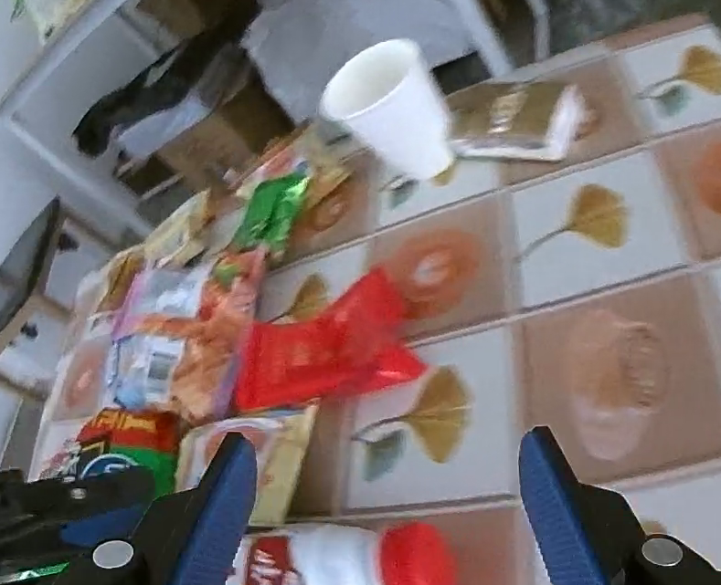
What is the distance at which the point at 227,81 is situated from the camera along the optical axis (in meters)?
1.26

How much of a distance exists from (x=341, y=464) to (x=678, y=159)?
0.25 meters

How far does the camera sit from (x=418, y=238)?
0.35m

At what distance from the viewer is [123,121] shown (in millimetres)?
1259

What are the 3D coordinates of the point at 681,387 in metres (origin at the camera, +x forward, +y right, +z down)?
(0.206, 0.134, 0.040)

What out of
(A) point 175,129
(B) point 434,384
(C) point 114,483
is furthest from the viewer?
(A) point 175,129

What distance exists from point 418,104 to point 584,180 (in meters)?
0.11

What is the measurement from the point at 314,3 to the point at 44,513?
129.9cm

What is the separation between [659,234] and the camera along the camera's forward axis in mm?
253

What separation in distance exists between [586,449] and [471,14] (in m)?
0.70

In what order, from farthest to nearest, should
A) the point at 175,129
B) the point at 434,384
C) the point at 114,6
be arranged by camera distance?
the point at 175,129, the point at 114,6, the point at 434,384

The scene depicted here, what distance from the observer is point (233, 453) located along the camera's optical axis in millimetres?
107

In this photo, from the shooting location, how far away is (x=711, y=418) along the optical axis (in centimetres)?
19.1

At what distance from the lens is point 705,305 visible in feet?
0.72

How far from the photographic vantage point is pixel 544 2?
46.18 inches

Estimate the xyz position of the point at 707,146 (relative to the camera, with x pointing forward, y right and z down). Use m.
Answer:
(0.262, 0.192, -0.083)

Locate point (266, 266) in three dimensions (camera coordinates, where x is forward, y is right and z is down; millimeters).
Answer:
(428, -72, -20)

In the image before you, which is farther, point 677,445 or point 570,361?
point 570,361

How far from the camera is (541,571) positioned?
0.20 metres

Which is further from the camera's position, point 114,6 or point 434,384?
point 114,6

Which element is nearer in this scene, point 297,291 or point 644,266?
point 644,266

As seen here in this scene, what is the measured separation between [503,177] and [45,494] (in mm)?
307

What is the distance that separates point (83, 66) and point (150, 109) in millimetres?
598
